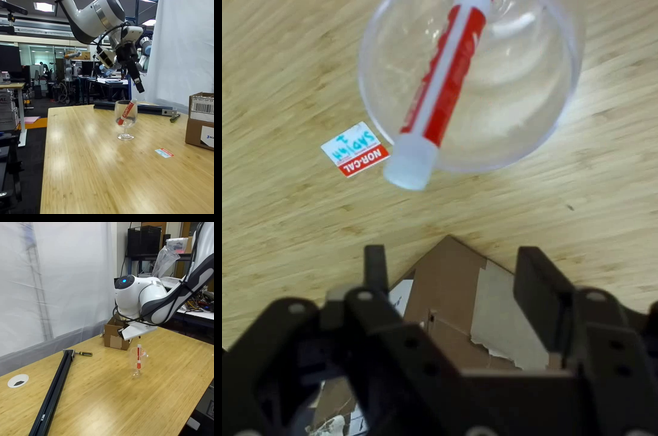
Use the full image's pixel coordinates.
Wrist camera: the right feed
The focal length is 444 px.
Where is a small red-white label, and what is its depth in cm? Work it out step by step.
Location: (354, 149)
Endpoints: (344, 132), (366, 168)
Span in pixels = √((366 - 344)² + (168 - 132)²) = 42 px
Real span ≈ 3.8 cm
Distance from the camera = focal length · real span / span in pixels = 444 · 3.8 / 42 = 40.2 cm
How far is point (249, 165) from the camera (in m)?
0.424
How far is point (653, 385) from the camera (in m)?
0.084
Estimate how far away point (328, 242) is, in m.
0.472
